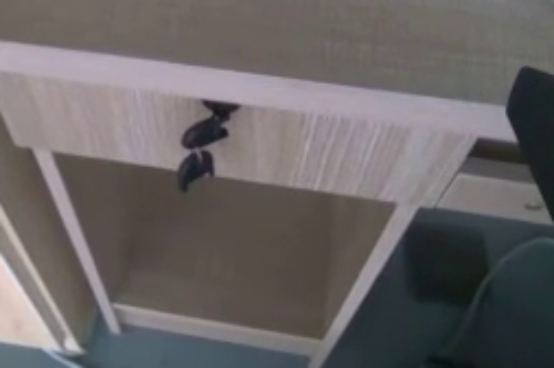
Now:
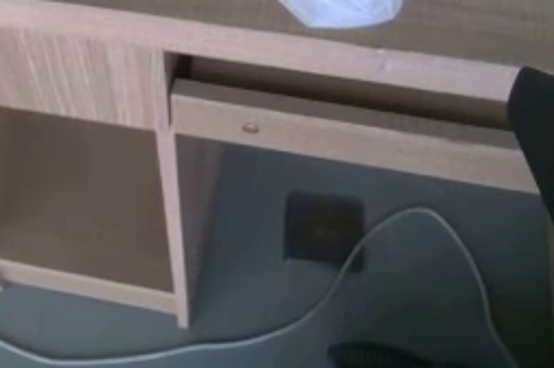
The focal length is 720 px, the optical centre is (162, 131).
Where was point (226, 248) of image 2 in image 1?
hidden
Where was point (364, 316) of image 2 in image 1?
[499, 353]
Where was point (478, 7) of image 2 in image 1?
out of view
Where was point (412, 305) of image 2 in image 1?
[548, 341]
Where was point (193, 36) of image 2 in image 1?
out of view
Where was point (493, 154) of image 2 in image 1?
out of view
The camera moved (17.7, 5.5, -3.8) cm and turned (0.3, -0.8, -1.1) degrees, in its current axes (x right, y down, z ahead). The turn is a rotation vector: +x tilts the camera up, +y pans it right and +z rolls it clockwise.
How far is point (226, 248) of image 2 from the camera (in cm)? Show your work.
In image 1: hidden, so can't triangulate
Depth ≈ 103.3 cm
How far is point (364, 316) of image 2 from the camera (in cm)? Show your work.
In image 1: (499, 353)
Lens distortion: small
Corrected for the turn = (499, 353) rotated by (-0.3, 0.8, 1.1) degrees = (507, 365)
Shift in x = 507 - 364 = 143 px
Pixels from centre = 507 - 162 = 345 px
Depth = (focal length × move right - pixels from centre × move ahead) / shift = (720 × 17.7 - 345 × (-3.8)) / 143 = (12744 - (-1311)) / 143 = 14055 / 143 = 98.3 cm
